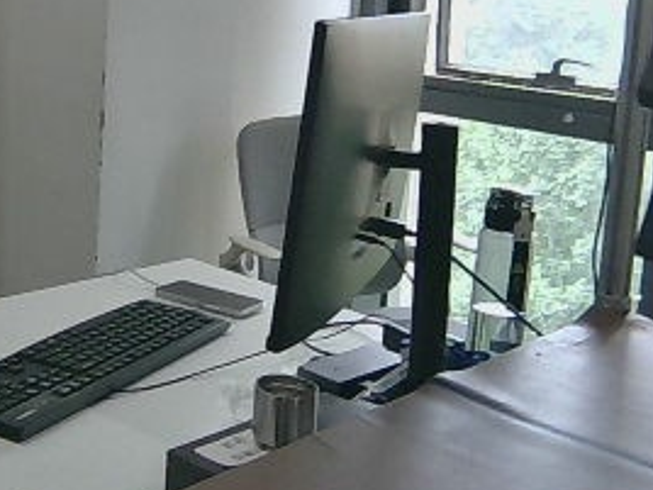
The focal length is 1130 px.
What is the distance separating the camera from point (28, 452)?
112.0 centimetres

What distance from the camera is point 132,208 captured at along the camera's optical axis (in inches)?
101.37

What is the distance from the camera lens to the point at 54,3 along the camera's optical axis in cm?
247.0

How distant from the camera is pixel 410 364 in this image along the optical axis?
1332 mm

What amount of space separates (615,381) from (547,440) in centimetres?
19.9

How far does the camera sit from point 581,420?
3.591 feet

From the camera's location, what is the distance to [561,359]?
126.0 cm

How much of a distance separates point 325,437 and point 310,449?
0.03 m

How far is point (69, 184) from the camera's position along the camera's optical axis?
2533 millimetres

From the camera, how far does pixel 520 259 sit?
56.89 inches

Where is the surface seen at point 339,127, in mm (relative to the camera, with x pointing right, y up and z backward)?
(13, 113, -1095)

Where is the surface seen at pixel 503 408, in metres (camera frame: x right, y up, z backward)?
(0.164, -0.152, -1.109)

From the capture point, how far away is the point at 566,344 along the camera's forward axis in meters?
1.31

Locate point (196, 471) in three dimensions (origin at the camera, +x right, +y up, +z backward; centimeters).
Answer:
(-11.3, -19.4, -98.7)
